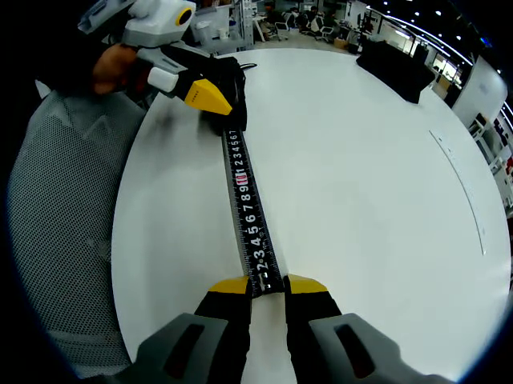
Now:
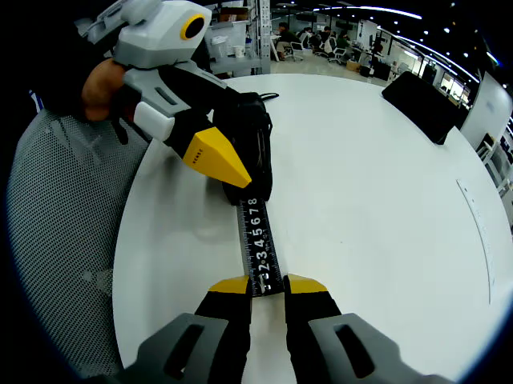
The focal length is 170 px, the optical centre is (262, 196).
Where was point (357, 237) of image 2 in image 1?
[321, 154]
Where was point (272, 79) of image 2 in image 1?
[253, 53]
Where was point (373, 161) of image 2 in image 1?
[338, 106]
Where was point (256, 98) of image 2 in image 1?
[233, 59]
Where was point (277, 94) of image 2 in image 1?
[256, 64]
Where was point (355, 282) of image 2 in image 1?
[323, 186]
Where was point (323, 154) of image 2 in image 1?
[292, 102]
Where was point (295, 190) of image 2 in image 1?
[268, 124]
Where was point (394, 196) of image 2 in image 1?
[358, 130]
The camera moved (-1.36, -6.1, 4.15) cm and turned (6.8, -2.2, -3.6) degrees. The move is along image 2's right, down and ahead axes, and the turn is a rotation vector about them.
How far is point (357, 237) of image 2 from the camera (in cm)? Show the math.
In image 1: (321, 154)
Lens distortion: too large to triangulate
Depth by eye ≈ 14.0 cm
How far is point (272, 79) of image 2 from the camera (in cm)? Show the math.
In image 1: (253, 53)
Lens distortion: too large to triangulate
Depth by eye ≈ 37.2 cm
